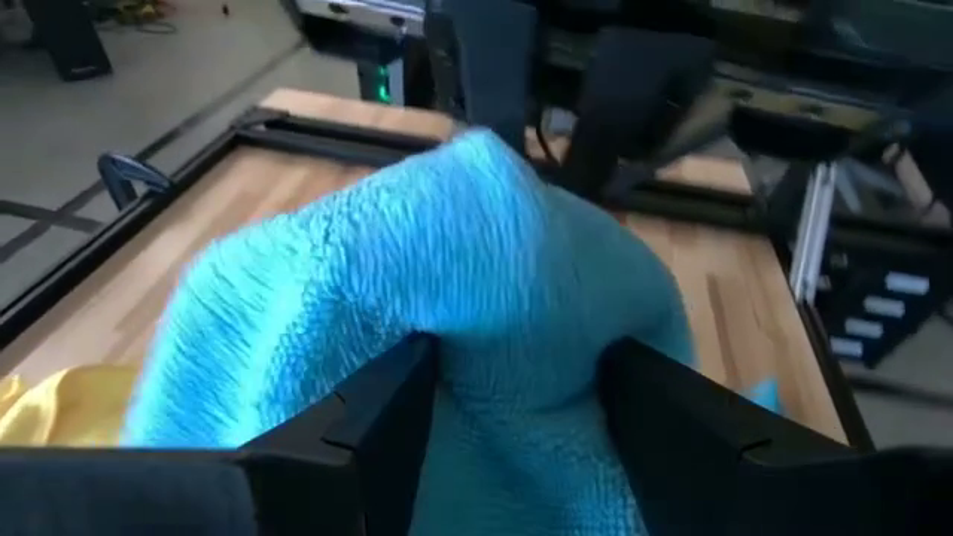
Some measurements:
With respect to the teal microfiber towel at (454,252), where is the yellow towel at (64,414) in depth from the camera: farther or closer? farther
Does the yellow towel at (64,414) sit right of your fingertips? no
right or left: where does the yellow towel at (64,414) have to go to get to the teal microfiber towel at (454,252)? right
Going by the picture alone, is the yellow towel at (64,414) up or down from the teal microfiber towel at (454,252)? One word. down
